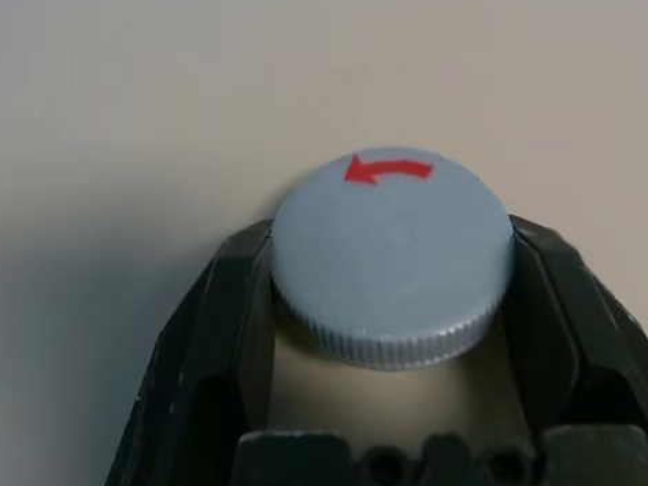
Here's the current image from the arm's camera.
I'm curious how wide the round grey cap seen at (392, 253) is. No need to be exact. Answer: About 49 mm across.
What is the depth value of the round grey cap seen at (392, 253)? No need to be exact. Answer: About 109 mm from the camera.
